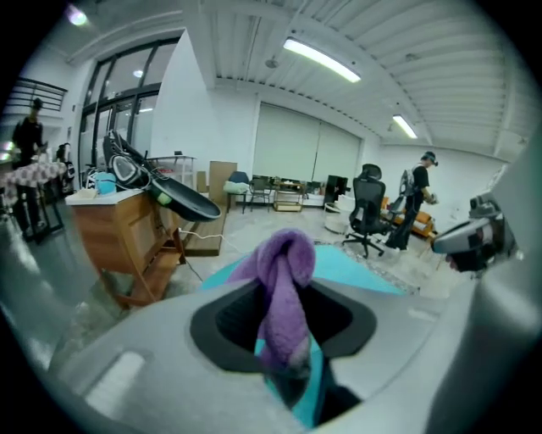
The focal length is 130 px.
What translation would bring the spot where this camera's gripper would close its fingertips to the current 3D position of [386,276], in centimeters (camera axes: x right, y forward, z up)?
(32.0, 18.2, -13.3)

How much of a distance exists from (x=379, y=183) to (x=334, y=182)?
2.24 meters

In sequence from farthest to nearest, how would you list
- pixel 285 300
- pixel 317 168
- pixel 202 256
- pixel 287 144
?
pixel 317 168, pixel 287 144, pixel 202 256, pixel 285 300

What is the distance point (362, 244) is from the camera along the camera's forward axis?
1665 millimetres

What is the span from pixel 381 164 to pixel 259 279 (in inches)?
223.51

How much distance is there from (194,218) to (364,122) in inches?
190.58

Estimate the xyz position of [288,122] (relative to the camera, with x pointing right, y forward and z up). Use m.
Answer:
(0.280, 2.843, 2.359)

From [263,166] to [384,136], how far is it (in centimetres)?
445.2

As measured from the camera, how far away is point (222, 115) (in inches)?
88.48

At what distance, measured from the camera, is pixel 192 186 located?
240.7 cm

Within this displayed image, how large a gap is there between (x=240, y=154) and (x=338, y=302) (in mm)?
3096

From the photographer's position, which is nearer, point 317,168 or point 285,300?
point 285,300

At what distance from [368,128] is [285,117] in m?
2.90

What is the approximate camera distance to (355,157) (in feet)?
12.45

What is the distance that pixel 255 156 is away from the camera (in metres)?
2.90

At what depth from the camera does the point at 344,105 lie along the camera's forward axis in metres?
2.45

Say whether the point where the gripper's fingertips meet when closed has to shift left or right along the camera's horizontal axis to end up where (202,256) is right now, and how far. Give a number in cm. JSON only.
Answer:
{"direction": "left", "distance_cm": 76.5}

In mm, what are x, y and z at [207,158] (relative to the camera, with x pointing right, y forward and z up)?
(-1543, 2474, 1231)

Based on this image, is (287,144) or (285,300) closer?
(285,300)

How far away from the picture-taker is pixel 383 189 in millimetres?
1154

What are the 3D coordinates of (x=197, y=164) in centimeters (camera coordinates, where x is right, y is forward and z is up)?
(-175.1, 244.7, 110.2)

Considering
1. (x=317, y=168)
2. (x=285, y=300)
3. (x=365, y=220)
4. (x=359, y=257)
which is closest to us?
(x=285, y=300)

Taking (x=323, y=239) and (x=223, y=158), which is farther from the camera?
(x=223, y=158)

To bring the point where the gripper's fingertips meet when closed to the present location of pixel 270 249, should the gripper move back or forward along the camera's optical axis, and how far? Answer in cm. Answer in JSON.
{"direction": "back", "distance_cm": 2.3}

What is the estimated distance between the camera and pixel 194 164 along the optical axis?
2415 mm

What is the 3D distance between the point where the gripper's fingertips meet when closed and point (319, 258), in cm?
30.1

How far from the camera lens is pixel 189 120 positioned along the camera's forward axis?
2.06 metres
